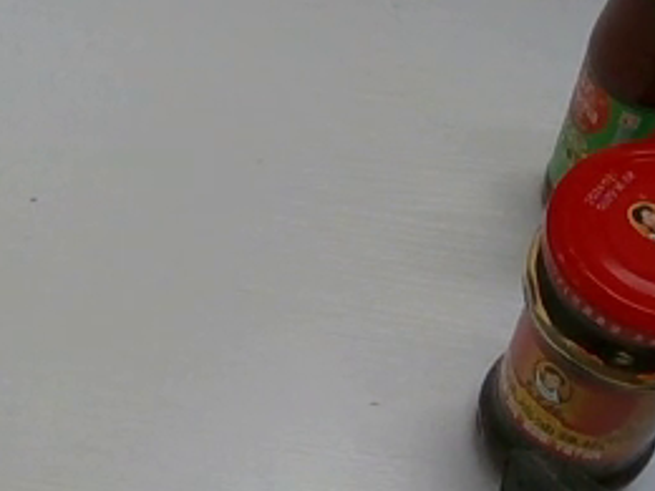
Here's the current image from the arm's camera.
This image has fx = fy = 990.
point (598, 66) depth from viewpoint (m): 0.381
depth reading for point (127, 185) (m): 0.455
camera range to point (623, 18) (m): 0.362
